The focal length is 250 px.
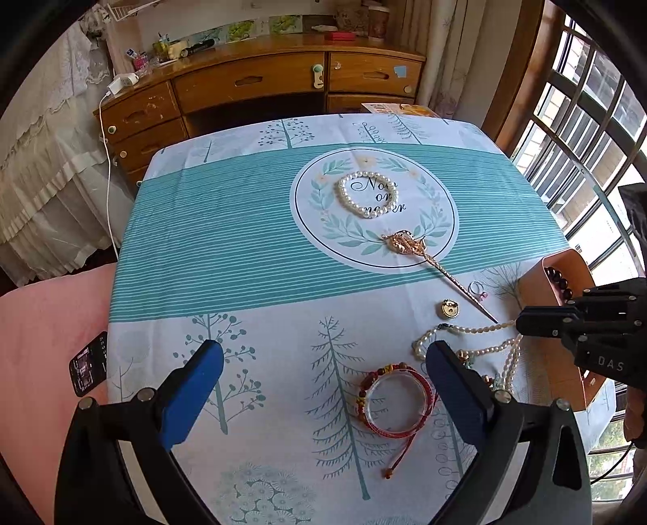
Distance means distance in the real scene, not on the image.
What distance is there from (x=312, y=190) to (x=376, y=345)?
0.187 meters

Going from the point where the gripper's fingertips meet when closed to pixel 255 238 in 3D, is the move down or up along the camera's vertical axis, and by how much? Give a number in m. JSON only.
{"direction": "up", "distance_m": 0.071}

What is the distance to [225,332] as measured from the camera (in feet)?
0.659

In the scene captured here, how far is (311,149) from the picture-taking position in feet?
1.053

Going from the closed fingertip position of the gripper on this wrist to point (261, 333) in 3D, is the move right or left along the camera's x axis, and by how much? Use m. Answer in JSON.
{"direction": "left", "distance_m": 0.051}

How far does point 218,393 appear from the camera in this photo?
0.578ft

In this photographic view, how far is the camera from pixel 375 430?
0.158m

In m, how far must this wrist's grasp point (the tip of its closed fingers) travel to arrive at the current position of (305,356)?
0.072

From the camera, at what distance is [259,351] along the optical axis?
7.66 inches

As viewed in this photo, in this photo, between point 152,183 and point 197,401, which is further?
point 152,183

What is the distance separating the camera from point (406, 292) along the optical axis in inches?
8.70

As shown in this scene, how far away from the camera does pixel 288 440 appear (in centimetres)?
16.1

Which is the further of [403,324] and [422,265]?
[422,265]

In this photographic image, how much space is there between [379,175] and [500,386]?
274mm

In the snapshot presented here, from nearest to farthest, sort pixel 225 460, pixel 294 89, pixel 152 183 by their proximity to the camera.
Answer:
pixel 225 460 < pixel 152 183 < pixel 294 89

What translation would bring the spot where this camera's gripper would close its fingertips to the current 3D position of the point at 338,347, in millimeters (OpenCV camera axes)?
(14, 25, 67)

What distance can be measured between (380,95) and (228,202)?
75.8 centimetres

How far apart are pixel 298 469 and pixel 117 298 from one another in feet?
0.828

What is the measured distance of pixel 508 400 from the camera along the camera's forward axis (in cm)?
6.1

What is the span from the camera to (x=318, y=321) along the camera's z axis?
20.8 centimetres

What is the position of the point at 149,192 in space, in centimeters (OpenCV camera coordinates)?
(-25.4, -12.0, 28.7)

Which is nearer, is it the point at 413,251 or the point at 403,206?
the point at 413,251

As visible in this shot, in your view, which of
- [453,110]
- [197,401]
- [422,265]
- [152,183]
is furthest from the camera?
[453,110]

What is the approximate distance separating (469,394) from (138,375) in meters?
0.257

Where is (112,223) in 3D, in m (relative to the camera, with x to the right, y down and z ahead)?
(-0.926, -0.226, 0.794)

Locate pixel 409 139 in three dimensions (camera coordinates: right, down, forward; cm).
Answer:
(14.3, -22.2, 34.7)

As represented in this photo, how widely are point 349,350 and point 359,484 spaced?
117mm
